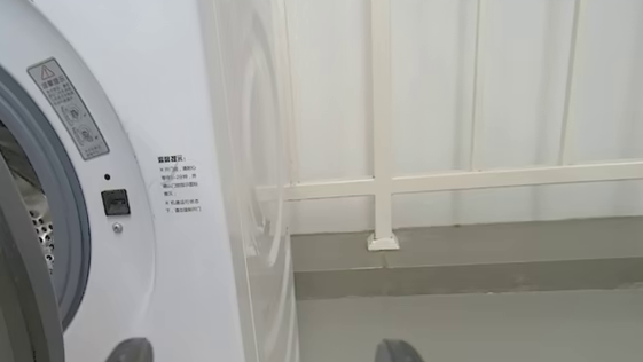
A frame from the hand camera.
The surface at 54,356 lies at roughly 0.31 m from the camera.
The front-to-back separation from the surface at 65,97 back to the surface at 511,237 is 0.96 m.
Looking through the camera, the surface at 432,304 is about 1.25 m away.
